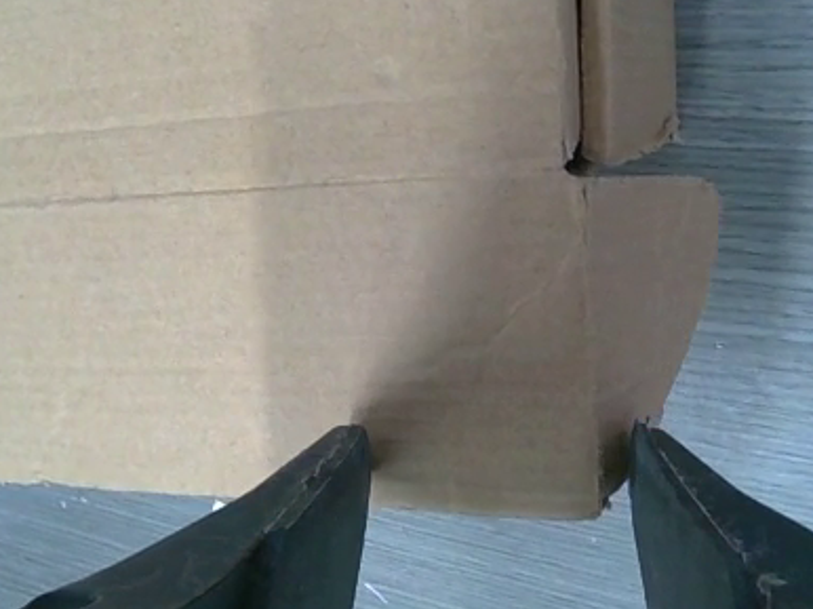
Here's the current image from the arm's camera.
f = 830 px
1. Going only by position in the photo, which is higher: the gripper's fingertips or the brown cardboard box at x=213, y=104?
The brown cardboard box at x=213, y=104.
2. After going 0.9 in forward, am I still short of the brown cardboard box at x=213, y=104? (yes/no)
Yes.
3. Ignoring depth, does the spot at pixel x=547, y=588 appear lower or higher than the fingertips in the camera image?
Lower.
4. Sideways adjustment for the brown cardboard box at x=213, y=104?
2.1 in to the left.
